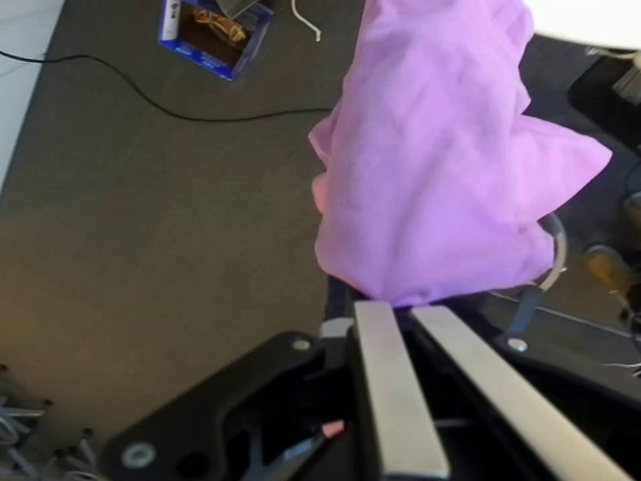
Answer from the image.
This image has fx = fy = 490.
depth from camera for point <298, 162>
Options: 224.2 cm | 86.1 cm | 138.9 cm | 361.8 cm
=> 138.9 cm
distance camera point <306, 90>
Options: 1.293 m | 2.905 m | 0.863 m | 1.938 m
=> 1.293 m
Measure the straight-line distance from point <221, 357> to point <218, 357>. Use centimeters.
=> 1.3 cm
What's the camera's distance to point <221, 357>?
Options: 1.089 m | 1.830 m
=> 1.830 m
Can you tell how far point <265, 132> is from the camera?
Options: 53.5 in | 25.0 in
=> 53.5 in
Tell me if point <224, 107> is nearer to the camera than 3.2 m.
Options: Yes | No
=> Yes
